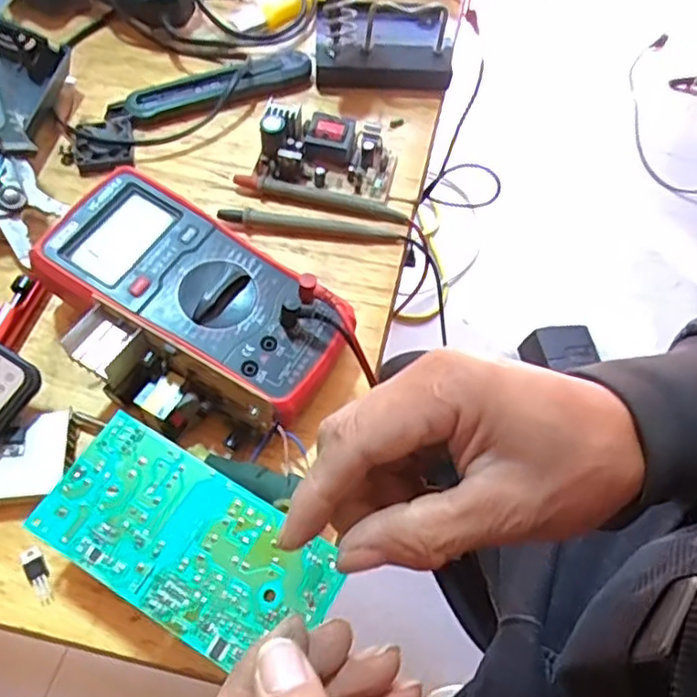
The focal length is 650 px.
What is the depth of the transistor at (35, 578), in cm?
34.3
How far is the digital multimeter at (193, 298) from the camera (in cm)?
39.4
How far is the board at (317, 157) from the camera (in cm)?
47.5
